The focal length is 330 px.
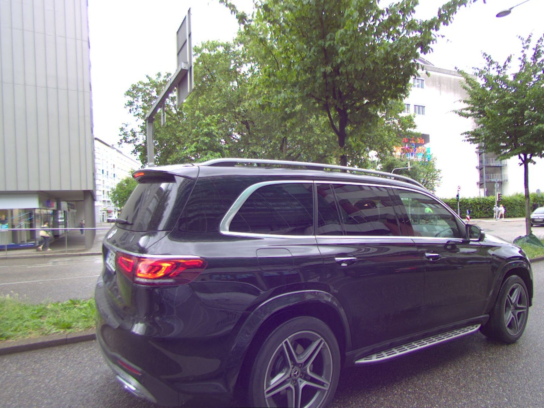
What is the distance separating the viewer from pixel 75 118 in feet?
67.2

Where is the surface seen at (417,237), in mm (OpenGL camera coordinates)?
(1343, -302, -3133)

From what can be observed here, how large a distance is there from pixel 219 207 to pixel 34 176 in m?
22.0

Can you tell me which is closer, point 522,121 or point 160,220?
point 160,220

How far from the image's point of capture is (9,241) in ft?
63.4

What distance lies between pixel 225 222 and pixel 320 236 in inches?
28.7

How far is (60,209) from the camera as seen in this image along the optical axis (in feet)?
109

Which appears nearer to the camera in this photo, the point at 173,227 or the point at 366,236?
the point at 173,227

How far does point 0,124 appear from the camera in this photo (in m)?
18.6

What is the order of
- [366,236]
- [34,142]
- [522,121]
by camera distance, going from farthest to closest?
[34,142] > [522,121] > [366,236]

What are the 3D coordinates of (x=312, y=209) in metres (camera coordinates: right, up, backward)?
(0.31, -0.04, -2.58)

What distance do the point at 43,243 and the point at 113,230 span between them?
2518 centimetres

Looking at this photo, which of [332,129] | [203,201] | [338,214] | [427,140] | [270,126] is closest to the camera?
[203,201]

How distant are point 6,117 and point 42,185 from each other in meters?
4.09

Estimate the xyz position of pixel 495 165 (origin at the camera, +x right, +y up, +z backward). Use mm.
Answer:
(45117, 7500, -68832)

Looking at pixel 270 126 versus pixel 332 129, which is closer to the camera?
pixel 270 126

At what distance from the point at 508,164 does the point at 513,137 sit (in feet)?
219

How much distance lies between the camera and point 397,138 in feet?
111

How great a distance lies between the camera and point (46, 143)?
1967 cm

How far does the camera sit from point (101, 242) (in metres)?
2.40

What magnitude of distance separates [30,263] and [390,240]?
1109 cm

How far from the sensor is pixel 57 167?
65.6 ft

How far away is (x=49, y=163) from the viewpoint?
19.7 metres
